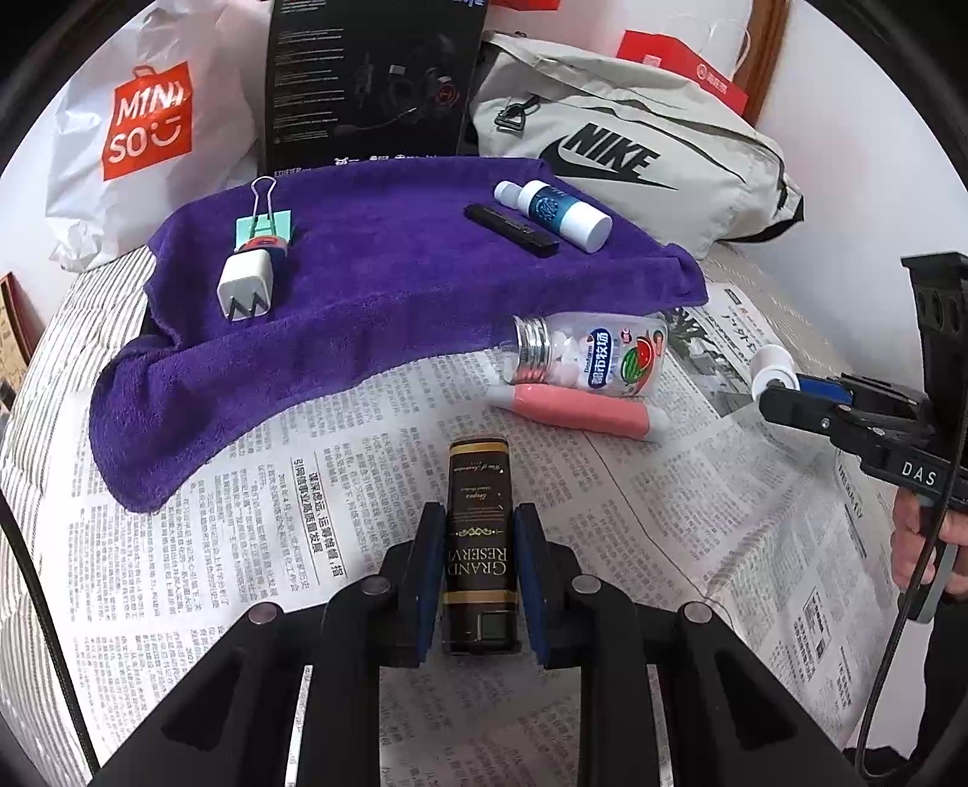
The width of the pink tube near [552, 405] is 0.7 inches.
